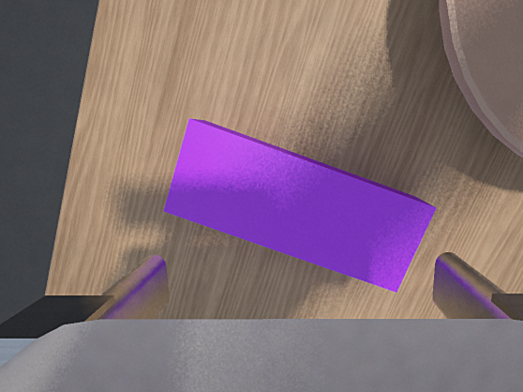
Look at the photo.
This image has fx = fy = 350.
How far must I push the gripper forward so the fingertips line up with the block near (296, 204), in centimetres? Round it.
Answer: 8
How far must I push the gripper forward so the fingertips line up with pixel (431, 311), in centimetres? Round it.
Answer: 12
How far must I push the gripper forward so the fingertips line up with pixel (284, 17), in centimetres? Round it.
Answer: 12
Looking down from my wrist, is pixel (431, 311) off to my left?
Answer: no
